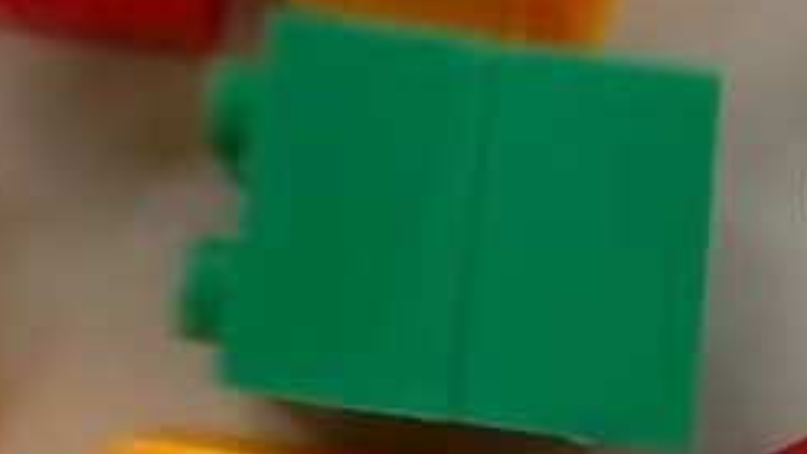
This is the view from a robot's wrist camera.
### Please tell me how long the small square green plastic brick near (331,305) is.
Maybe 1.2 inches.

### For this image, determine the depth of the small square green plastic brick near (331,305).
Maybe 3.9 inches.

### Give me the width of the small square green plastic brick near (331,305), please.
roughly 0.7 inches

